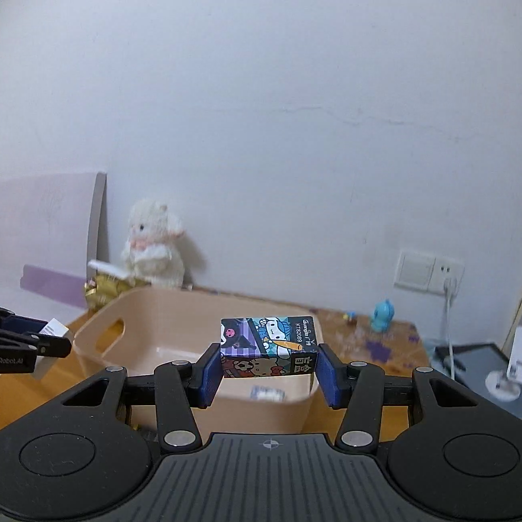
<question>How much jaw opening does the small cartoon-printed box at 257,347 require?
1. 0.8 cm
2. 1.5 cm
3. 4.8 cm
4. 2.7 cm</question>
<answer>4. 2.7 cm</answer>
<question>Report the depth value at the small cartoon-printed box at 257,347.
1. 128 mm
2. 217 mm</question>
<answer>1. 128 mm</answer>
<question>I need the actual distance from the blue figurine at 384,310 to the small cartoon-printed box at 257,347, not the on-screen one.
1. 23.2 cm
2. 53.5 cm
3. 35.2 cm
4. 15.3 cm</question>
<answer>2. 53.5 cm</answer>
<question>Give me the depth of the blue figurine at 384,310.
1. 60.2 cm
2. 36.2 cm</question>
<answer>1. 60.2 cm</answer>
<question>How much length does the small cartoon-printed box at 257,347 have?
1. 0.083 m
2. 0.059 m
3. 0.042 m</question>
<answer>3. 0.042 m</answer>
